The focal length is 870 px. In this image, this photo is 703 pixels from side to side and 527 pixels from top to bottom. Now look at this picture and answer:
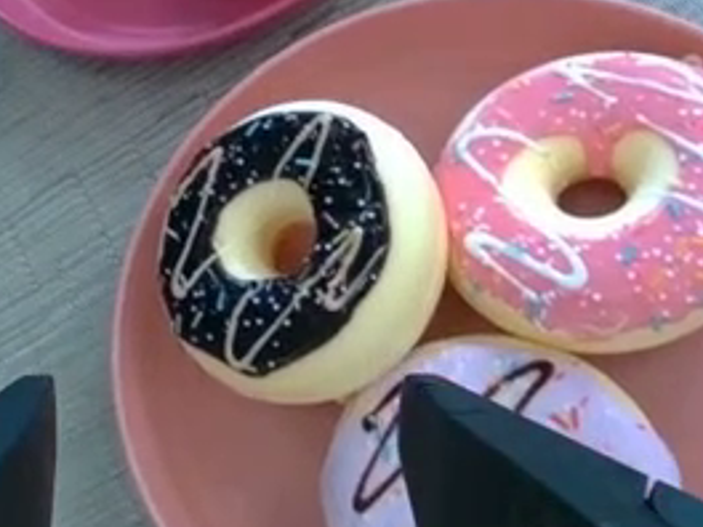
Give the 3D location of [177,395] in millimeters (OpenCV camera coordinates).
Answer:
(-51, 38, 247)

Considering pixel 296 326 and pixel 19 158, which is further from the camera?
pixel 19 158

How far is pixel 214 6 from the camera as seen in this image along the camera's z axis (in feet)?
1.01

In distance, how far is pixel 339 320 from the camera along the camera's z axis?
21.1 cm

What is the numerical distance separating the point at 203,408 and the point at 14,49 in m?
0.17

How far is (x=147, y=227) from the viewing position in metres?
0.25

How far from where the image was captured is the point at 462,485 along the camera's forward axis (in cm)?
9.3

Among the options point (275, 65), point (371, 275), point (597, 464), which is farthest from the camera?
point (275, 65)

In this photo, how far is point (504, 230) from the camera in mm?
227

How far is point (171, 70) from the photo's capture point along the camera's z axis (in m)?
0.31

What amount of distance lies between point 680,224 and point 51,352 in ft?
0.62

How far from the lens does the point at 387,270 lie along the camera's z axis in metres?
0.21

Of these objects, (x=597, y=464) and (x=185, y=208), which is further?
(x=185, y=208)

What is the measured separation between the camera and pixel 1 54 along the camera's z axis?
0.33 metres

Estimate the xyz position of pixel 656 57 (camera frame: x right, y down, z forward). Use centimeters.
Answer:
(7.5, -5.2, 24.1)

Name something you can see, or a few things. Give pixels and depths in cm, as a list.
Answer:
- chocolate (299, 251): 23.8 cm

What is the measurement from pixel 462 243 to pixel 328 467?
0.217ft
